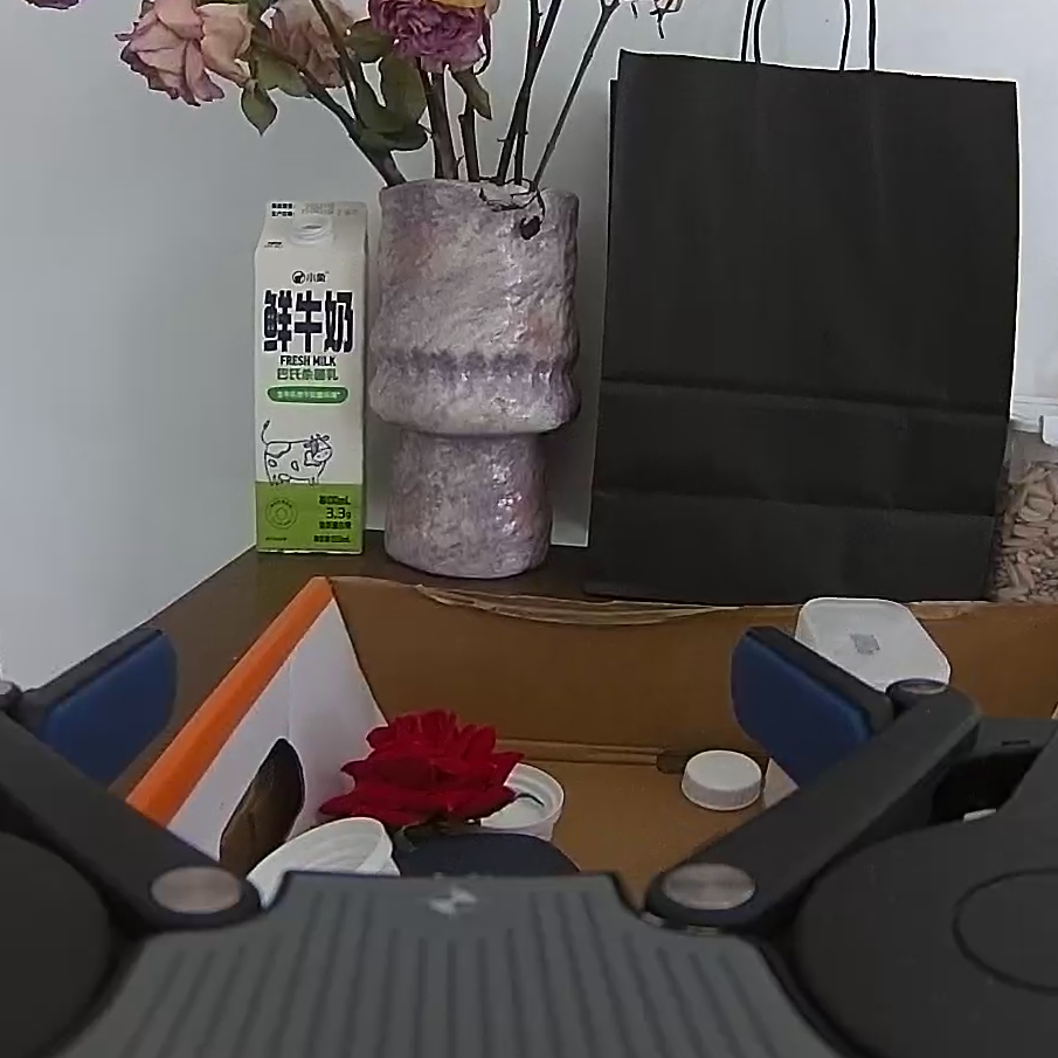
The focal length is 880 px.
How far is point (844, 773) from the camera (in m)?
0.07
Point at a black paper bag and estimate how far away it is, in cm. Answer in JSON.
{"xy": [816, 236], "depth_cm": 47.7}
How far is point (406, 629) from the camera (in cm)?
32.8
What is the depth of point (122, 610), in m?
0.74
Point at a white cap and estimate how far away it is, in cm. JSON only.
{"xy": [719, 780], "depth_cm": 29.4}
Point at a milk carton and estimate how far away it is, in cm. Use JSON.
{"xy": [310, 257], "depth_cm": 55.2}
